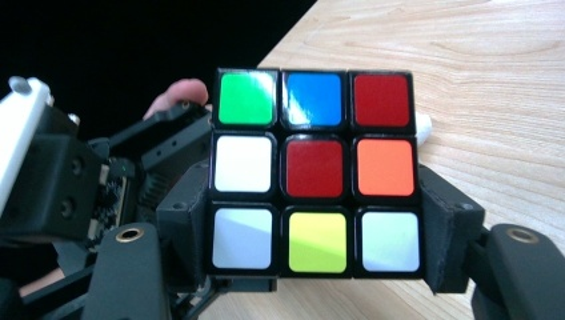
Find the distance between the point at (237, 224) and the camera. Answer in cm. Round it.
8 cm
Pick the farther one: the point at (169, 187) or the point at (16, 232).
The point at (169, 187)
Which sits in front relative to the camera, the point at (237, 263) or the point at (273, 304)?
The point at (237, 263)
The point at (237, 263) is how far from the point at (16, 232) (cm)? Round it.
9 cm
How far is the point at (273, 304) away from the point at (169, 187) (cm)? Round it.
12 cm
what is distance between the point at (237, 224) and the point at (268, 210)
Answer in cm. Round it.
1 cm
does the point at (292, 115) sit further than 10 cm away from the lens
No
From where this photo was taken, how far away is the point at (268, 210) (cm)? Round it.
8 cm
